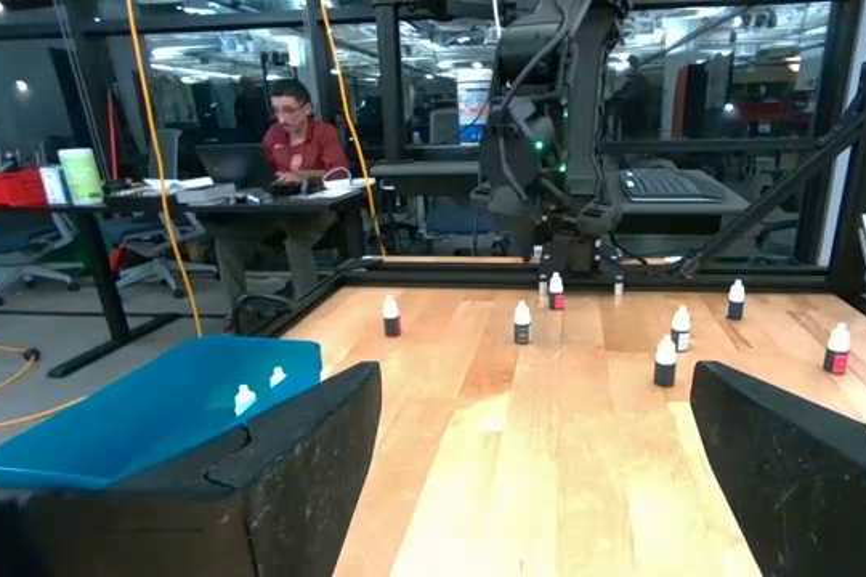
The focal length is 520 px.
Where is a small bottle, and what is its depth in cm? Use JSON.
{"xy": [837, 347], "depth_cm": 49.7}
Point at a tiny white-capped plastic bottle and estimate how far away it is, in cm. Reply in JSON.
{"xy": [246, 398], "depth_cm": 41.2}
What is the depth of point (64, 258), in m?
3.11
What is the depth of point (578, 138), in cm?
59.9
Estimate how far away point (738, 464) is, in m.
0.09
